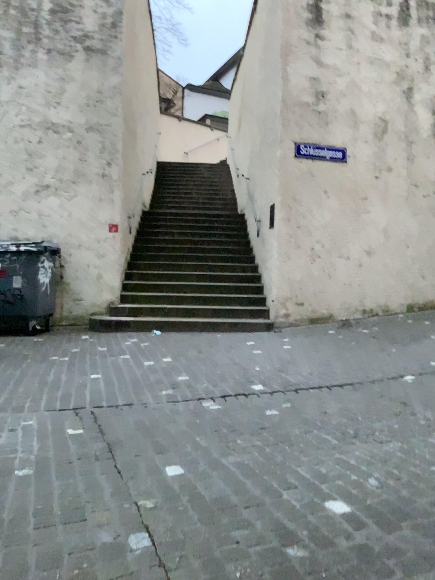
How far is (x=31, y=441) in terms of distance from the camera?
9.59 feet

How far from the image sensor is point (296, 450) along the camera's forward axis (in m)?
2.83

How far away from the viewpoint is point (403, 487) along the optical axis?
7.68 ft

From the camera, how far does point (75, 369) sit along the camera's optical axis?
16.2ft

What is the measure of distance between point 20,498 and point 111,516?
464mm

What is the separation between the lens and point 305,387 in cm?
449

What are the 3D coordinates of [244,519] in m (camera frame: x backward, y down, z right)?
(-2.00, 0.98, 0.12)

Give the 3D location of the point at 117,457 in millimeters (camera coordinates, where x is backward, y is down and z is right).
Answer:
(-2668, 962, -546)

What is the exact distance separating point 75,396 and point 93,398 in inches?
6.8

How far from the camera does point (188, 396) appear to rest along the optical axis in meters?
4.12

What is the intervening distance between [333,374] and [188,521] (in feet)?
10.7

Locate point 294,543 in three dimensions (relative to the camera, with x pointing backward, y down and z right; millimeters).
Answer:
(-1831, 987, 296)

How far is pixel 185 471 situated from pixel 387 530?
1.01m

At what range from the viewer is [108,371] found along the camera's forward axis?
490 centimetres

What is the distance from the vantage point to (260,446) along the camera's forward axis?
291 centimetres

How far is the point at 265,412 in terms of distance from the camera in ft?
12.1

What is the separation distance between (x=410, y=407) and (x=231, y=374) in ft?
5.96
